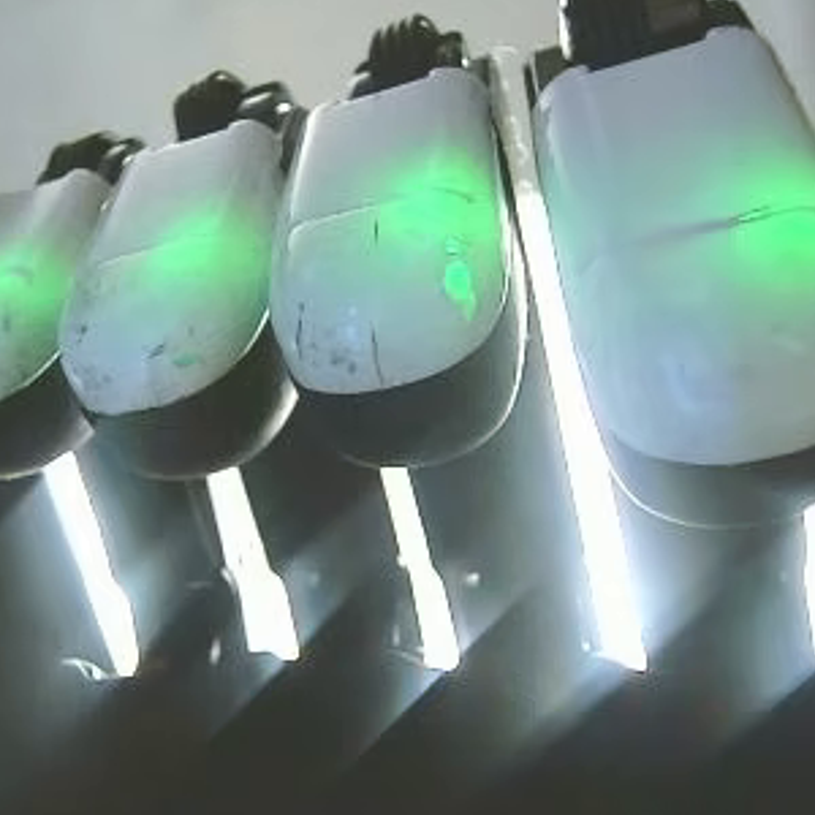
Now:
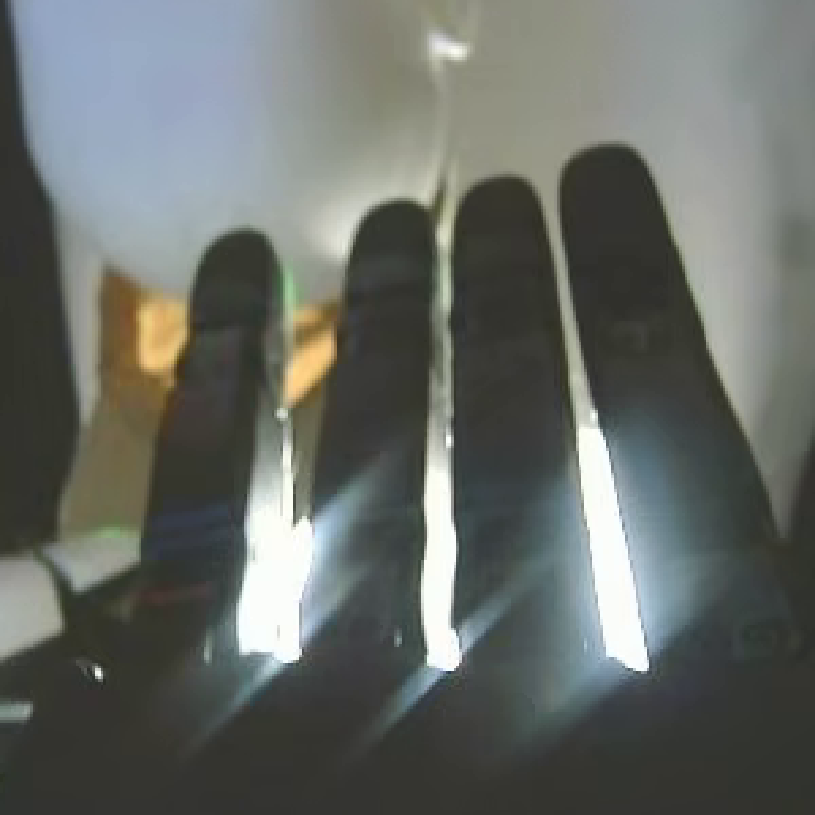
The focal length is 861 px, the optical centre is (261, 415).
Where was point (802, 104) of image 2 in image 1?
out of view
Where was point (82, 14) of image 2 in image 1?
out of view
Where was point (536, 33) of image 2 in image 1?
out of view
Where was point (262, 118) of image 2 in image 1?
out of view
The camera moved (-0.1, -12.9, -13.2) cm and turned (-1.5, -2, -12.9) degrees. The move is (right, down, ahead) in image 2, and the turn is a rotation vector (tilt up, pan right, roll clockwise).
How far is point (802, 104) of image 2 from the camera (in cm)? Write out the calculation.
Same point in image 1: out of view, so can't triangulate
Depth by eye ~ 48.8 cm
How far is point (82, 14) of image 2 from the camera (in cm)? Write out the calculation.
Same point in image 1: out of view, so can't triangulate
Depth by eye ~ 26.7 cm
